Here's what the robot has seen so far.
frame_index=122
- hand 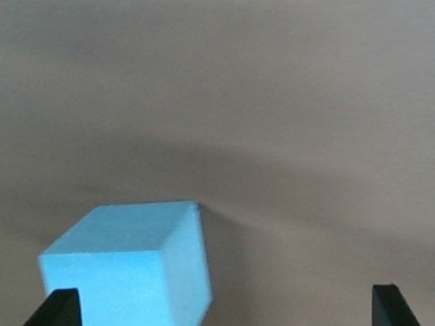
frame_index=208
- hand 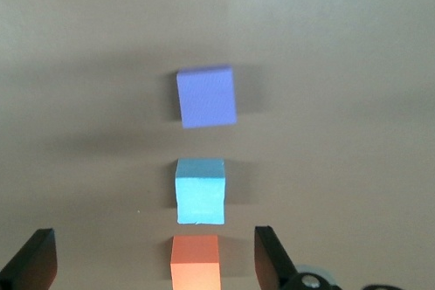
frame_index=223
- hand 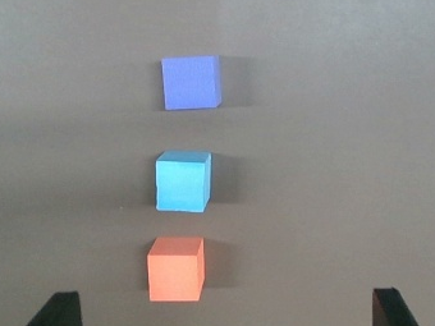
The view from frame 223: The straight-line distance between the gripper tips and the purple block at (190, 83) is 0.423m.
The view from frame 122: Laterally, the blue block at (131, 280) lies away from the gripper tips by 0.045m to the left.
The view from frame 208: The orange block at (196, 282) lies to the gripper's right.
